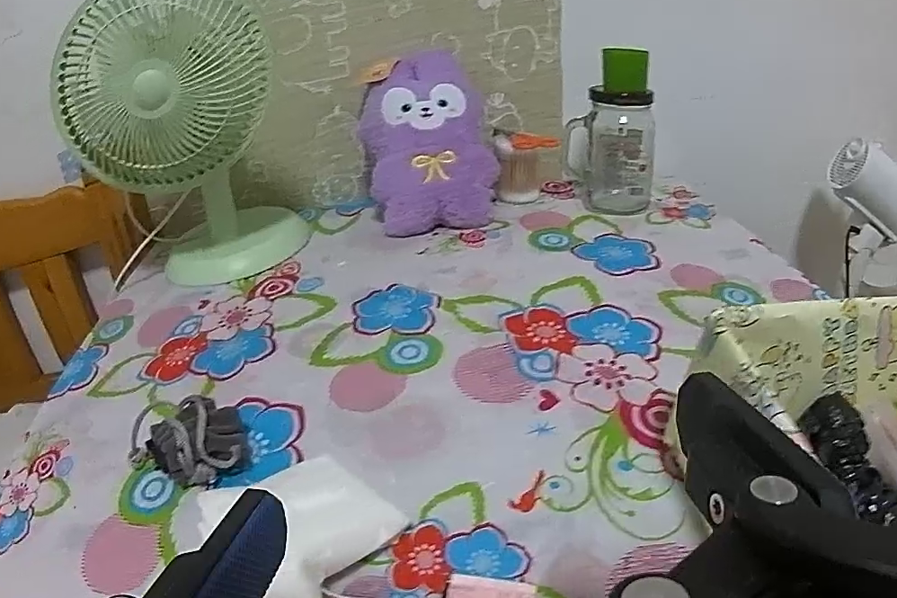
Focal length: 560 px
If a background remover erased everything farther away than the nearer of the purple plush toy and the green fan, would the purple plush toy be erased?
yes
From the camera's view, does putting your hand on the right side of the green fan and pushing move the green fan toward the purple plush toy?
no
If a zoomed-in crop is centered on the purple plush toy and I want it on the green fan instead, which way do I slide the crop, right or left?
left
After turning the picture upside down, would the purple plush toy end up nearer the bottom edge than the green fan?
no
